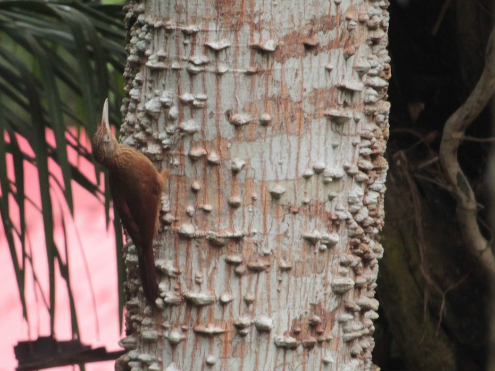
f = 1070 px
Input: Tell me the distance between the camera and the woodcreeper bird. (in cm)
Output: ~115.2 cm
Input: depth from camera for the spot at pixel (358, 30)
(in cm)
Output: ~115.6 cm
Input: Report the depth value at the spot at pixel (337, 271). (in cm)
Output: ~116.8 cm
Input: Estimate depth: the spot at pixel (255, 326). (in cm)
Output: ~114.5 cm
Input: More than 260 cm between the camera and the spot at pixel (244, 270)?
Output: no
